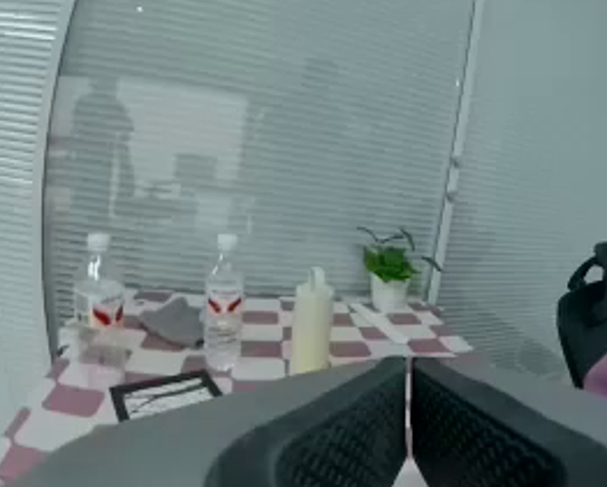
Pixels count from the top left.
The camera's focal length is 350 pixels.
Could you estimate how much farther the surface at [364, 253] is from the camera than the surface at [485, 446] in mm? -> By about 882 millimetres.
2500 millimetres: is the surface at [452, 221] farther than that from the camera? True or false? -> False
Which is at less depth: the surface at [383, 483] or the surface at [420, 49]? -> The nearer one is the surface at [383, 483].
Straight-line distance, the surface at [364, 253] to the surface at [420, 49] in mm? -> approx 613 millimetres
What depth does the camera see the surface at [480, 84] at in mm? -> That's 914 millimetres.
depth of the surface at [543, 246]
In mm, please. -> It's 1103 millimetres away.
